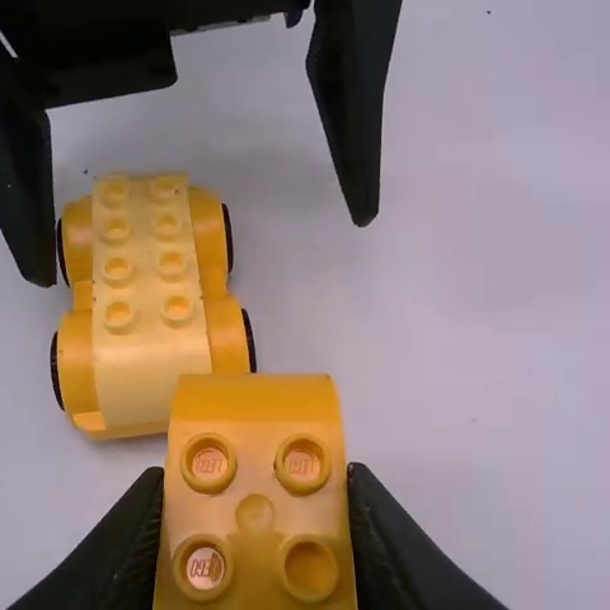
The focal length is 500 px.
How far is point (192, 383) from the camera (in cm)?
9.9
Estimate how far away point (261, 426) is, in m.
0.089
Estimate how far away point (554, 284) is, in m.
0.207
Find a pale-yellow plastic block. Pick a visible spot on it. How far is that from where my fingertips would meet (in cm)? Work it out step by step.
Where the fingertips would meet: pixel (254, 493), depth ≈ 9.5 cm
Pale-yellow plastic block: pixel (256, 536), depth ≈ 8.0 cm
Ahead = object depth − fingertip depth = 8.0 − 9.5 = -1.5 cm
Right of the fingertips ≈ 0.0 cm
Down from the fingertips ≈ 0.1 cm
Total distance = √(ahead² + right² + down²) = √((-1.5)² + 0.0² + 0.1²) = 1.5 cm
